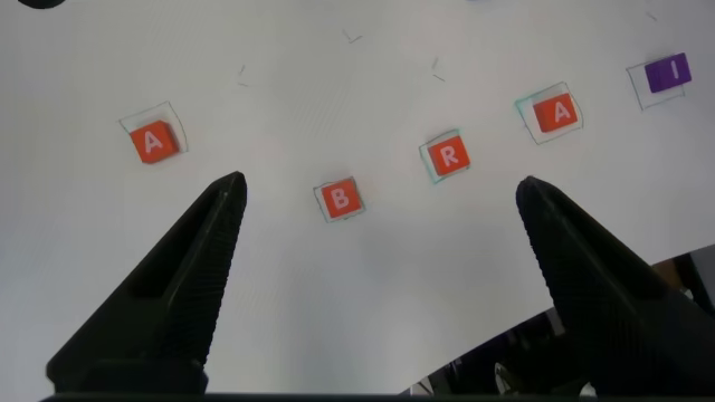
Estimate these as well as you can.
If the image were spun half a turn in its own plane, would the square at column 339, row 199 lie to the right or left of the block at column 152, row 139?
Answer:
left
Suppose the camera faces due south. Is the square on the east or west side of the block at column 152, row 139?
Answer:
west
